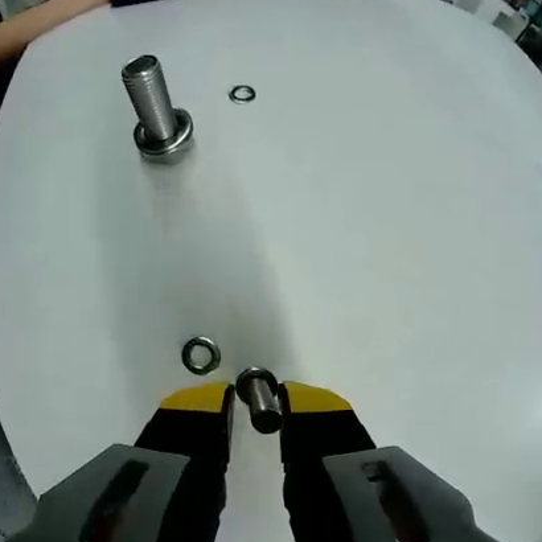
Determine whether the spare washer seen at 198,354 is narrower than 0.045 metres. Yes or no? yes
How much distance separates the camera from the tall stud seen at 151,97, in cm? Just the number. 11.2
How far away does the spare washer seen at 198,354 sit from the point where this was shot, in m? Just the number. 0.134
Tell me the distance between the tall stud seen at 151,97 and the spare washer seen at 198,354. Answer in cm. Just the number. 13.0
